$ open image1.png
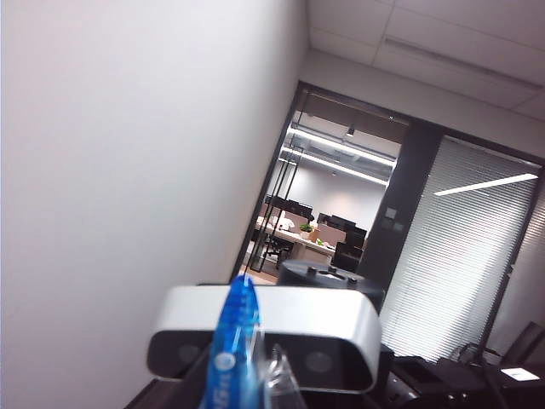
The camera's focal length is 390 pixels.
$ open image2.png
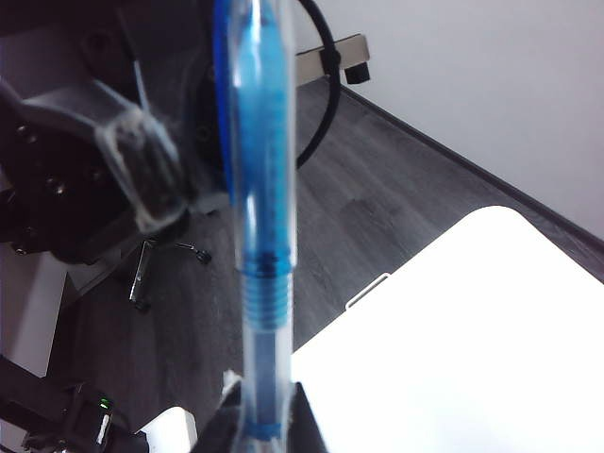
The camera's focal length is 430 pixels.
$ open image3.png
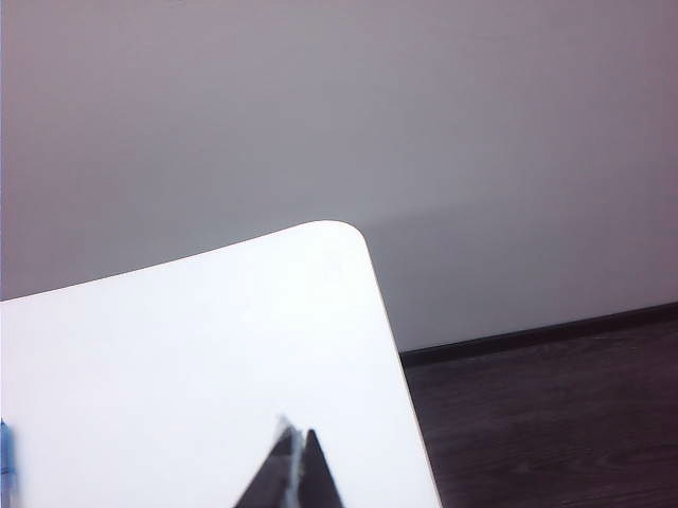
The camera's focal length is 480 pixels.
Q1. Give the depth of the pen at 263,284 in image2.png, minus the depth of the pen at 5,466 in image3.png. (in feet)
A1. -0.8 feet.

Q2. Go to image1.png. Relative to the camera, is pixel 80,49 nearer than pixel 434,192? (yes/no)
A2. Yes.

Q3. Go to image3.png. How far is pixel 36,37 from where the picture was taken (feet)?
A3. Approx. 2.1 feet.

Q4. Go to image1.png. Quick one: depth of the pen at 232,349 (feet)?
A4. Approx. 0.3 feet.

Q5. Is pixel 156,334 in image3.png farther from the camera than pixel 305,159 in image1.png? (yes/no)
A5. No.

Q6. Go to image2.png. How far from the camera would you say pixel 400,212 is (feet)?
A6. Approx. 5.8 feet.

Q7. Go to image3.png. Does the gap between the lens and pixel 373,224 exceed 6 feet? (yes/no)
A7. No.

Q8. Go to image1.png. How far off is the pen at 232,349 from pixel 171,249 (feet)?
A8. Approx. 5.3 feet.

